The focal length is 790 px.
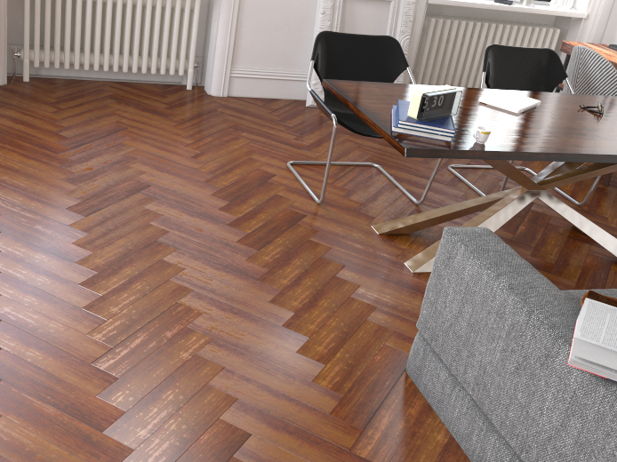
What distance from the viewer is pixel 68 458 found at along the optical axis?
2436mm

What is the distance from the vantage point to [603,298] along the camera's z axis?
2446mm

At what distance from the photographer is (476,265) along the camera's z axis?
2746mm

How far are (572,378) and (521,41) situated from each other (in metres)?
5.38

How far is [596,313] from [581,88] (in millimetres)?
3595

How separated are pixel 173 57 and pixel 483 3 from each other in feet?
8.51

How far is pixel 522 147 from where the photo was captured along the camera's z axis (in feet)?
11.9

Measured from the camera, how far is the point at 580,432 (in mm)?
2276

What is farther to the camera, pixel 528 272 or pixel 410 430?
pixel 410 430

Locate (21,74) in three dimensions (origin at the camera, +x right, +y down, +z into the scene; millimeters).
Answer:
(-2218, -1215, 5950)

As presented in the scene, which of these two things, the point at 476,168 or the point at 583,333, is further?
the point at 476,168

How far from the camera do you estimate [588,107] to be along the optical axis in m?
4.48

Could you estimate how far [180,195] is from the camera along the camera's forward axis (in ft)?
14.4

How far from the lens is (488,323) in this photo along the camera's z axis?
2679 mm

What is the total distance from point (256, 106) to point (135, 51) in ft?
3.33

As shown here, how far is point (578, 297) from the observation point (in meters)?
3.19

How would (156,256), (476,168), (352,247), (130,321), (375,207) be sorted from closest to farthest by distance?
(130,321), (156,256), (352,247), (375,207), (476,168)

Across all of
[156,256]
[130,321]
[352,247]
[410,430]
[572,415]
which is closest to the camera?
[572,415]

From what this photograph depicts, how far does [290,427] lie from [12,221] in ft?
6.08

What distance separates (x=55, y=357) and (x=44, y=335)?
152mm

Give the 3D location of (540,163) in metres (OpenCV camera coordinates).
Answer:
(1.71, -0.50, 5.95)

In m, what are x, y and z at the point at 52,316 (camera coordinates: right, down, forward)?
(-1.03, 0.35, 3.10)

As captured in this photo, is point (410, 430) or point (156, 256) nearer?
point (410, 430)
